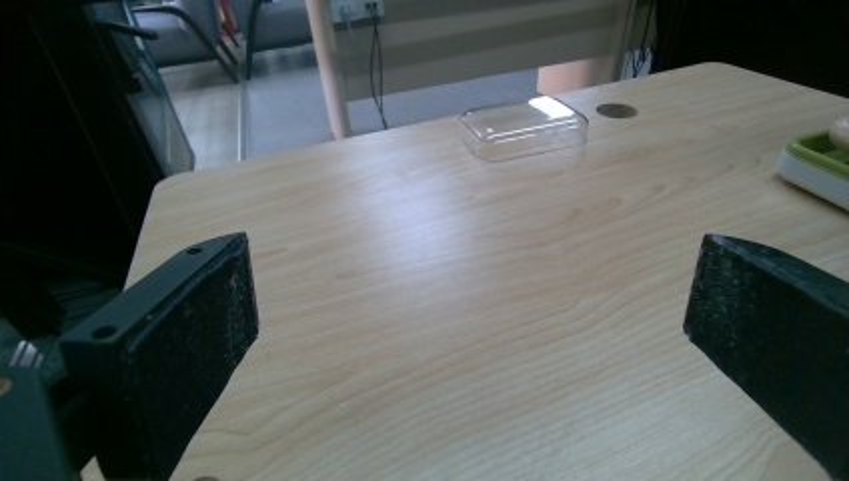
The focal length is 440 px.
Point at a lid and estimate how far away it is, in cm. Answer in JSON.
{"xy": [521, 127], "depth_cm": 48.1}
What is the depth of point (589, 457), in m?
0.215
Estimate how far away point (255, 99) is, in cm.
267.5
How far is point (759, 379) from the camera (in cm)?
7.7
